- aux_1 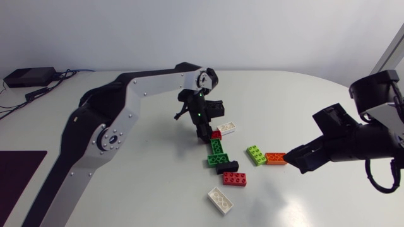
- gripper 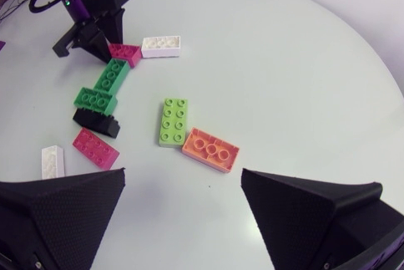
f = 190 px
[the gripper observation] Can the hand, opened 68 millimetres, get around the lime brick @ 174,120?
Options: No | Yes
Yes
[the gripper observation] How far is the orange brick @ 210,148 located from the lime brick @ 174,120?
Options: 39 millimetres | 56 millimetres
56 millimetres
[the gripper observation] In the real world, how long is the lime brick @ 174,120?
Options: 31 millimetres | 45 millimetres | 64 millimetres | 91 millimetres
64 millimetres
